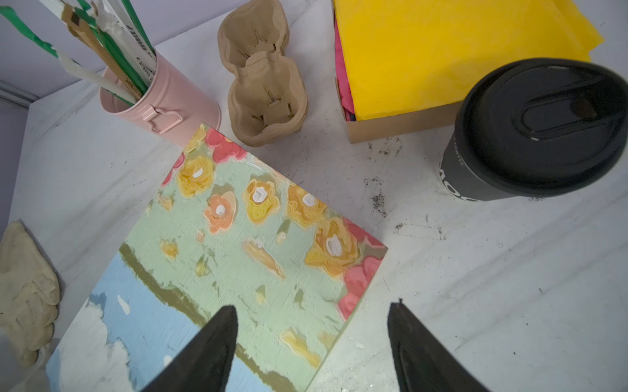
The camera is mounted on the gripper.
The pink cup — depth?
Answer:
Somewhere near 0.285m.
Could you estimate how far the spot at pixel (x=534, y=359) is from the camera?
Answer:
Somewhere near 0.204m.
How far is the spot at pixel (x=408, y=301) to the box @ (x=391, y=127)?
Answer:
The distance is about 0.185m.
